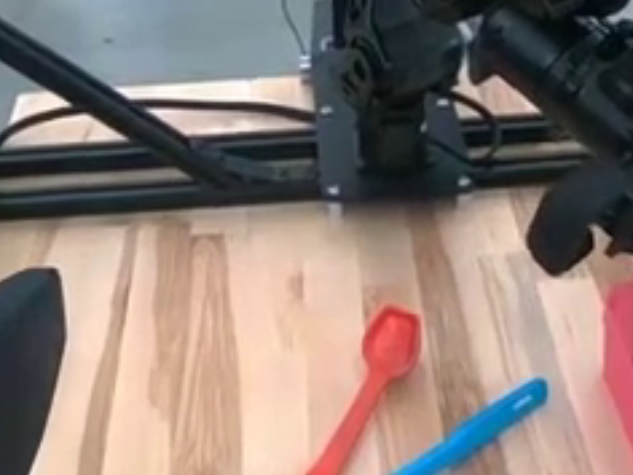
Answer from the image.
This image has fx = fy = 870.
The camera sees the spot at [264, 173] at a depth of 30 inches.
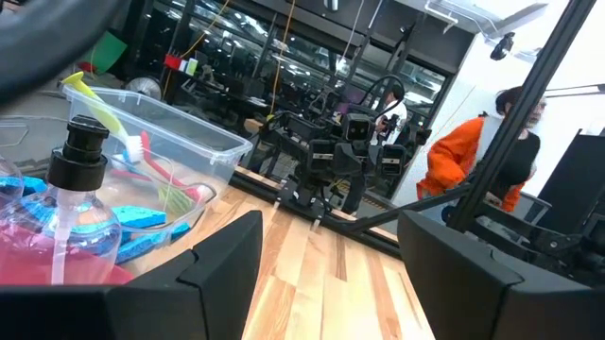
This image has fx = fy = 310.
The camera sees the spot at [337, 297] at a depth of 19 inches.
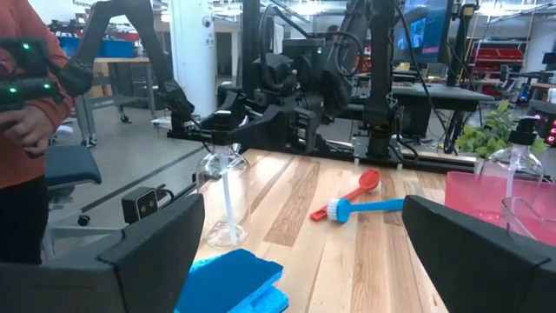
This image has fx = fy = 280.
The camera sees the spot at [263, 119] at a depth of 13 inches.
